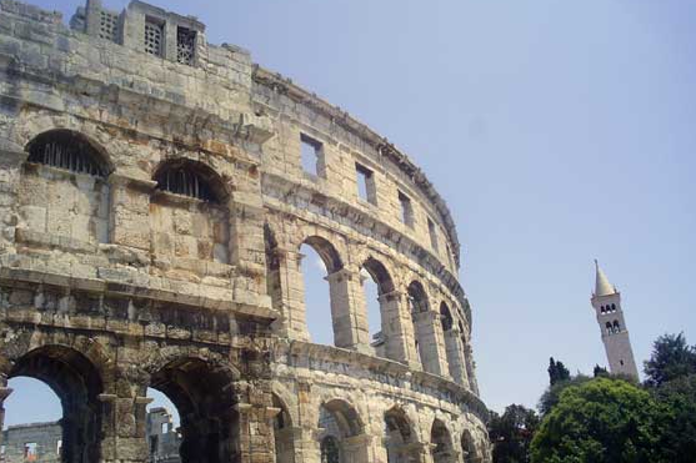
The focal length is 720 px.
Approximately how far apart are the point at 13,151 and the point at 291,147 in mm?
10068

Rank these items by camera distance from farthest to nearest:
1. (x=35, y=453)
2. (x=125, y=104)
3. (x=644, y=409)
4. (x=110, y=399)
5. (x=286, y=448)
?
(x=35, y=453)
(x=644, y=409)
(x=286, y=448)
(x=125, y=104)
(x=110, y=399)

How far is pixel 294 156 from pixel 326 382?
5.92m

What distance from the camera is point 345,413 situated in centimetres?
1730

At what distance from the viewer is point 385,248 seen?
67.1 feet

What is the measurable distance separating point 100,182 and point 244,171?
7.26 feet

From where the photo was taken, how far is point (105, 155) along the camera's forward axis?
1007 cm

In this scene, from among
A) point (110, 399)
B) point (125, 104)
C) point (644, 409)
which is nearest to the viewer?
point (110, 399)

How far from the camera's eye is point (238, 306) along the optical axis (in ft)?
33.3

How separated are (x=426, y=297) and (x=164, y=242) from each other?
1284 cm

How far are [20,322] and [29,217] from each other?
153cm

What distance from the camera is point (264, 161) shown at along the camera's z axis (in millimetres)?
17805

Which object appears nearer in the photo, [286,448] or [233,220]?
[233,220]

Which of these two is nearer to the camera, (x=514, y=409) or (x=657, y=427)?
(x=657, y=427)

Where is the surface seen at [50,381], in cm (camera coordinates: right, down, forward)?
(-402, 202, 974)

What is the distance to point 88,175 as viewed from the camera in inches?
398

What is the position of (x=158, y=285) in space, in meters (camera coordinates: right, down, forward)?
(-2.53, 0.72, 9.62)

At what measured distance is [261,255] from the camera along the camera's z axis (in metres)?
11.0

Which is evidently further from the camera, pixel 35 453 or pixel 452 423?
pixel 35 453

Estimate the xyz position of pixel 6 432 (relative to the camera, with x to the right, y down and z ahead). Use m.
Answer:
(-14.03, 8.27, 29.66)

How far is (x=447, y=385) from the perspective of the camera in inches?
816

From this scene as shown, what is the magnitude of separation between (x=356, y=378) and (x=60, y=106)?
1001 cm

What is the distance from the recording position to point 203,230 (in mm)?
10745
